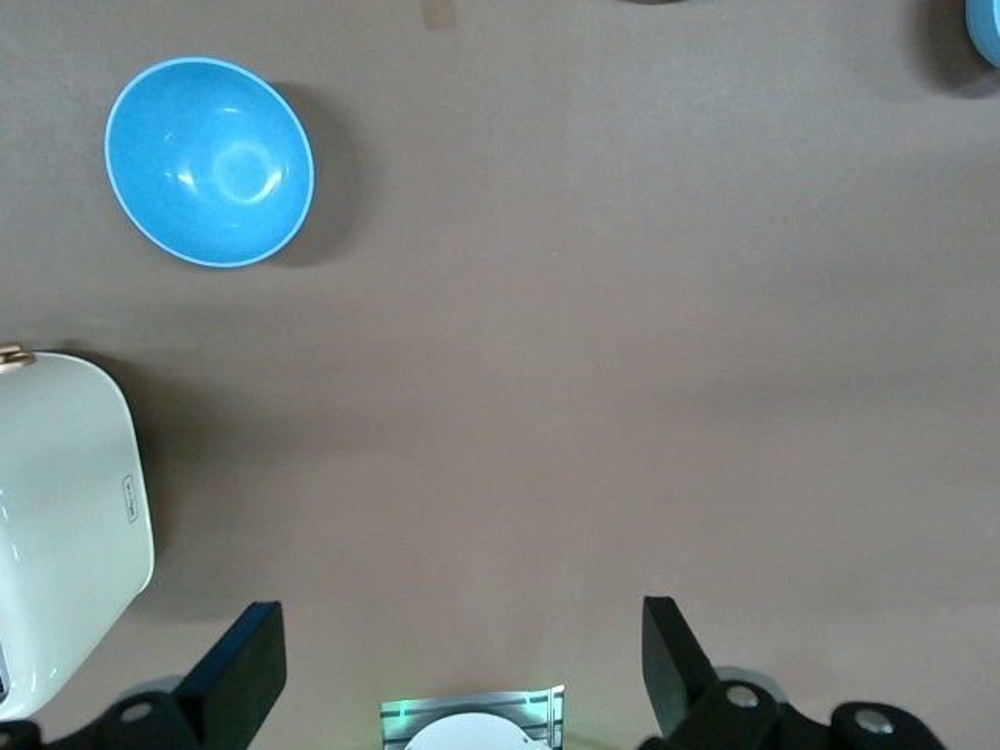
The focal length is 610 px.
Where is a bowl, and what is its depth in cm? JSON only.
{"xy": [207, 147], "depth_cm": 44.5}
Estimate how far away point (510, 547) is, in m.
0.58
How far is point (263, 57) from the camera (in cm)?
43.9
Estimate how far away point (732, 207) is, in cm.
50.4
